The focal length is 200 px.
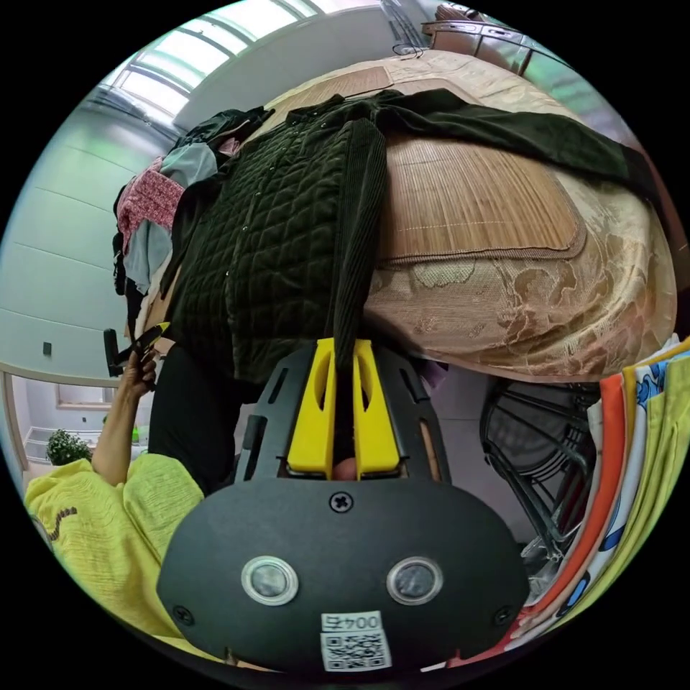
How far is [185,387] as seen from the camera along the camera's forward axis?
388 mm

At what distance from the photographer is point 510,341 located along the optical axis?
20.6cm

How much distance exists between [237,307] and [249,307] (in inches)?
1.14

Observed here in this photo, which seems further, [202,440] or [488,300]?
[202,440]

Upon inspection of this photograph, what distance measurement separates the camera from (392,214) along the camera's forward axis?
0.729 ft

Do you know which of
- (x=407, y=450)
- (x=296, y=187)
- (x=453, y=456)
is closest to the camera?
(x=407, y=450)

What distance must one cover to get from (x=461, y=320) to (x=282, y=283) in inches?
9.59

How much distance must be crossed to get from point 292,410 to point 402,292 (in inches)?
7.32

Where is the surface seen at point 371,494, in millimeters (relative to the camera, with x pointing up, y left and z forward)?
(-40, -7, 47)

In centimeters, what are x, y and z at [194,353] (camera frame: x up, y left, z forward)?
(-1.1, 39.3, 43.0)

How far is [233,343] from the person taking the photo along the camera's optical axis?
335mm

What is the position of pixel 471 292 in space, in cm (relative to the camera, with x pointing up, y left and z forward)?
(6.1, -13.5, 18.6)

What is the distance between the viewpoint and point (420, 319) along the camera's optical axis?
22.8 cm

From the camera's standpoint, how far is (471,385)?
665 mm

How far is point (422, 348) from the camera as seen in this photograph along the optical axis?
275 millimetres

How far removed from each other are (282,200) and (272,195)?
0.049 meters

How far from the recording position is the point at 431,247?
0.197 metres

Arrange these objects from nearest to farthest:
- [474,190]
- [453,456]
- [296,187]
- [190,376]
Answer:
[474,190] < [296,187] < [190,376] < [453,456]

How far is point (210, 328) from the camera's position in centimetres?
36.7

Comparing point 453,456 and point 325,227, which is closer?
point 325,227

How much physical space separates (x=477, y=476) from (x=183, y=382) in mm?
1024

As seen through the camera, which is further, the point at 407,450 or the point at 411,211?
the point at 411,211

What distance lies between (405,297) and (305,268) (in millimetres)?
139
